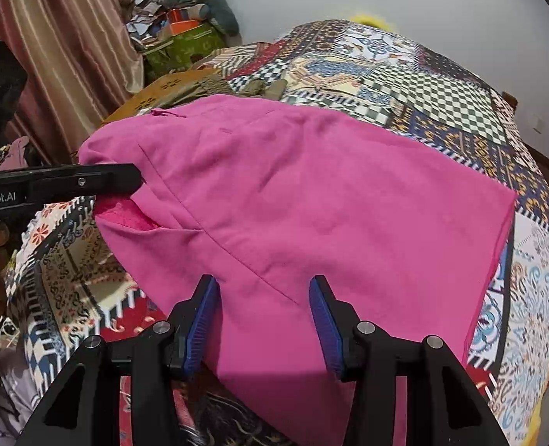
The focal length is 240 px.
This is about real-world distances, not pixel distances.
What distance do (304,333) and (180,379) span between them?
0.202ft

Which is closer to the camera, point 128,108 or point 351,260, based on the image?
point 351,260

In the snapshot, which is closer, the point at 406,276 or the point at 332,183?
the point at 406,276

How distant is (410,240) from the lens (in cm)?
13.0

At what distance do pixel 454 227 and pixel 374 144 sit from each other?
8.9 cm

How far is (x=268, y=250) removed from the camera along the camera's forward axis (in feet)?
0.419

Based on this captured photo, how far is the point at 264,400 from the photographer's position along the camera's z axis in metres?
0.085

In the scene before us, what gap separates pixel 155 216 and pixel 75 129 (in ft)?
5.345

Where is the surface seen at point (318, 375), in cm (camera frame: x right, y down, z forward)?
(2.1, 6.7, 9.0)

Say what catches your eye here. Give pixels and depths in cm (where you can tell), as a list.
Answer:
- pink pants (327, 200): 14.7 cm
- striped curtain (55, 44)

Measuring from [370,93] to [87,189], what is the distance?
363mm

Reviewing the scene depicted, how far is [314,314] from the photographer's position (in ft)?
0.335

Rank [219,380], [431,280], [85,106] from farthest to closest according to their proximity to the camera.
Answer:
1. [85,106]
2. [431,280]
3. [219,380]

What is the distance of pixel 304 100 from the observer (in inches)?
12.86

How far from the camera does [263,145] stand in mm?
162

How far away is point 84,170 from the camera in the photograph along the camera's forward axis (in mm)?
101

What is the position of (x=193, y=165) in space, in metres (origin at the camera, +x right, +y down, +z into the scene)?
(-0.051, -0.037, 0.143)

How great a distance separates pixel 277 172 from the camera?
0.513 feet
